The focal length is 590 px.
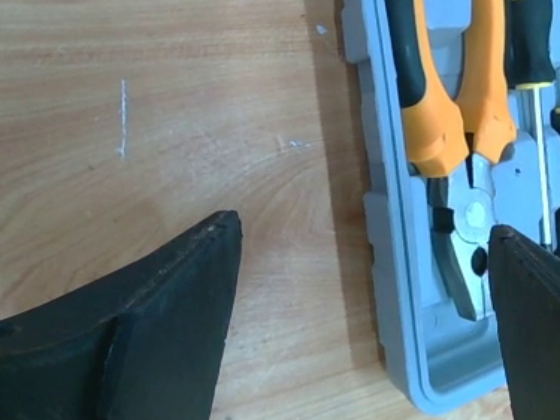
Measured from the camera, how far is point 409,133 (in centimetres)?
18.9

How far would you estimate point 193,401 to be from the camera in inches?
4.72

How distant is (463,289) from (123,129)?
12.5 cm

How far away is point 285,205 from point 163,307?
0.098 meters

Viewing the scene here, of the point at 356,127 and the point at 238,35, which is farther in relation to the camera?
the point at 356,127

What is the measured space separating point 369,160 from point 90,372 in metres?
0.136

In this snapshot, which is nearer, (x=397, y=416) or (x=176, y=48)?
(x=176, y=48)

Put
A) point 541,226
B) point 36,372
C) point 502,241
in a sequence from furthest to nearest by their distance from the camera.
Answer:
point 541,226 → point 502,241 → point 36,372

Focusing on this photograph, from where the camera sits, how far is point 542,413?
9.8cm

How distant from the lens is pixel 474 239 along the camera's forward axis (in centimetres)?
20.2

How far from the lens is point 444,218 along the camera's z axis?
200 millimetres

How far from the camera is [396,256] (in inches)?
7.41

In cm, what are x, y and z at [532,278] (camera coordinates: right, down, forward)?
(4.6, 1.3, 10.3)

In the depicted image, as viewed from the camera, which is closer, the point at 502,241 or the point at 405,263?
the point at 502,241

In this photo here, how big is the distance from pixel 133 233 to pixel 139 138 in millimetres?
27

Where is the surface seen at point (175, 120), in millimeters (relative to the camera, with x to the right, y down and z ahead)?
(-30, -27, 176)

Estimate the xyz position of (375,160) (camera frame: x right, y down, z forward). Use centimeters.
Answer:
(3.2, -1.6, 19.0)

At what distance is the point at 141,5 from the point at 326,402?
142 millimetres

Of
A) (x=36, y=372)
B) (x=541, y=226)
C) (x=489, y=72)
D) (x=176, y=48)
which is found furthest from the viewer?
(x=541, y=226)

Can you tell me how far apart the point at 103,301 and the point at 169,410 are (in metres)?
0.025

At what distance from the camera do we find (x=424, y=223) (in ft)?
0.652

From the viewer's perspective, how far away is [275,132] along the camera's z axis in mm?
190

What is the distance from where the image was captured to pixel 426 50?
183 millimetres
